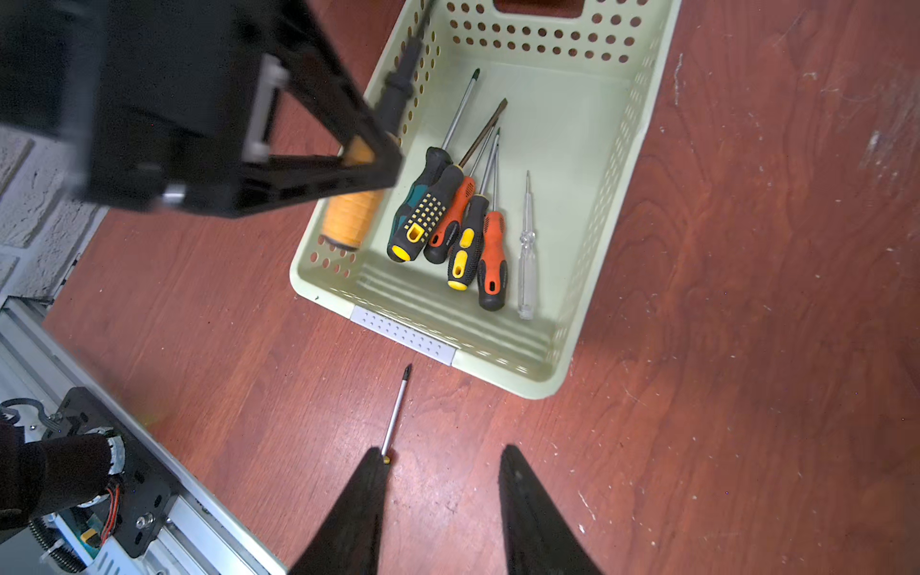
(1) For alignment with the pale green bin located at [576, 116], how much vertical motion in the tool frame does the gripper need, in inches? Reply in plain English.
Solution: That's 3.3 in up, gripper frame.
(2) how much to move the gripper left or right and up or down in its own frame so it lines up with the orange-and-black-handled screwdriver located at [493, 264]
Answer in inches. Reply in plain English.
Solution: It's 1.4 in right and 0.8 in down.
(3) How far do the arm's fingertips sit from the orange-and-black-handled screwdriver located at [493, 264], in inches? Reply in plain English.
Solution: I estimate 7.6 in.
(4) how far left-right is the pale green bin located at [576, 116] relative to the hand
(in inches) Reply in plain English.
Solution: 4.7 in right, more or less.
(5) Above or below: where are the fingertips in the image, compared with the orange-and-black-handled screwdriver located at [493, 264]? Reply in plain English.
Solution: In the image, the fingertips are below the orange-and-black-handled screwdriver located at [493, 264].
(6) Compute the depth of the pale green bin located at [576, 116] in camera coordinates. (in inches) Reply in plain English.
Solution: Somewhere near 12.1 in.
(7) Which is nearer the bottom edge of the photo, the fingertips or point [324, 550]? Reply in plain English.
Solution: Point [324, 550] is closer to the bottom edge than the fingertips.
